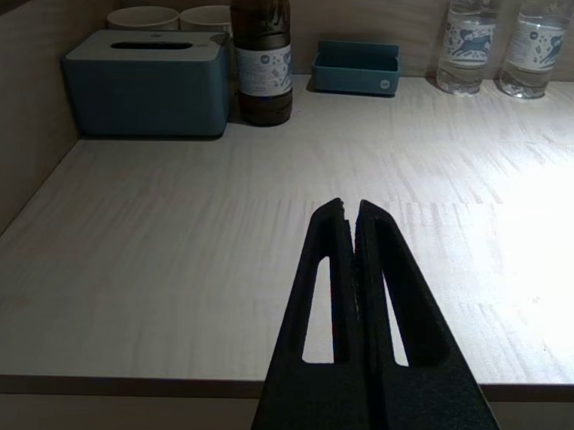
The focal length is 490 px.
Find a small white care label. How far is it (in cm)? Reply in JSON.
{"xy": [263, 65], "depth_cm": 53.8}
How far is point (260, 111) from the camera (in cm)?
57.4
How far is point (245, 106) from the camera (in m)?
0.575
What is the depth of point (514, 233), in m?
0.432
